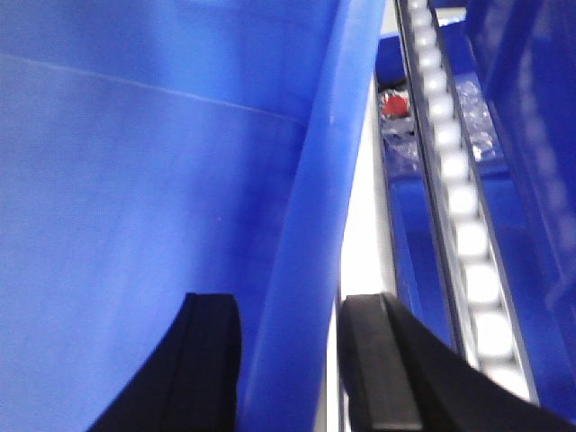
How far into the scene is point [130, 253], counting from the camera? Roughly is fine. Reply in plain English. Point [130, 253] has a depth from the camera of 0.27 metres.
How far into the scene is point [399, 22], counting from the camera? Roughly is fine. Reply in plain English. Point [399, 22] has a depth from the camera of 0.53 metres.
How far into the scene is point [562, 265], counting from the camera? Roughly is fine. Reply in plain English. Point [562, 265] has a depth from the camera of 0.26 metres.
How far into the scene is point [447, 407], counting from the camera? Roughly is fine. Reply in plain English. Point [447, 407] has a depth from the camera of 0.07 metres.
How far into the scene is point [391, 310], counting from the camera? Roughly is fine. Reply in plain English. Point [391, 310] has a depth from the camera of 0.10 metres.
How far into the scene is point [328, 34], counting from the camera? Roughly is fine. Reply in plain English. Point [328, 34] has a depth from the camera of 0.27 metres.
